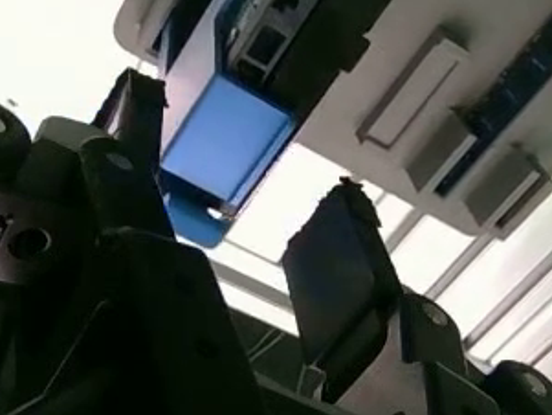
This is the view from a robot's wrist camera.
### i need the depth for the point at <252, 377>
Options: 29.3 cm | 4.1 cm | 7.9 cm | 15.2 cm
7.9 cm

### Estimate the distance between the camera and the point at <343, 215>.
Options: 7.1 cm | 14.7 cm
14.7 cm

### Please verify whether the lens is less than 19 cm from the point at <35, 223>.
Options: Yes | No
Yes

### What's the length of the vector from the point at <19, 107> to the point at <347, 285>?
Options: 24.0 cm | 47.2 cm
24.0 cm

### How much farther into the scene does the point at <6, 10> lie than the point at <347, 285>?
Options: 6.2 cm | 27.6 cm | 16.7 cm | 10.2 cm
16.7 cm

